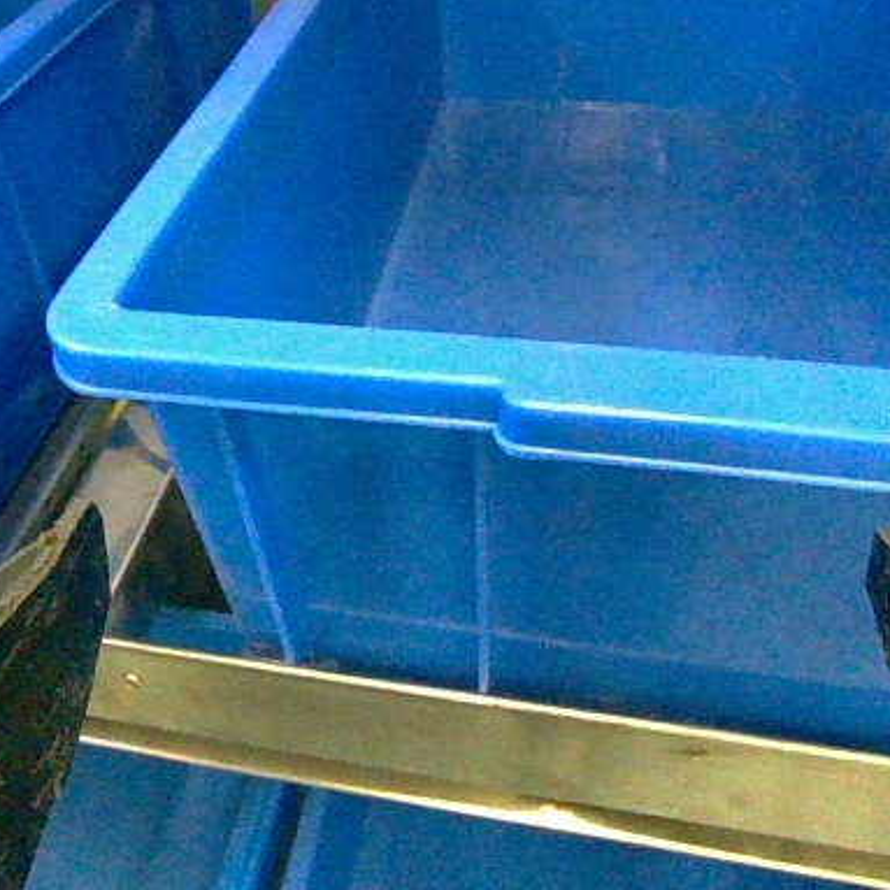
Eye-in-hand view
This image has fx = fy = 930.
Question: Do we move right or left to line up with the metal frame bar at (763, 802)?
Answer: right

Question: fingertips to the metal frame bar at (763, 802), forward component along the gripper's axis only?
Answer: 107 mm

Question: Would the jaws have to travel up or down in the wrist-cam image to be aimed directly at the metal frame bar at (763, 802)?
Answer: down

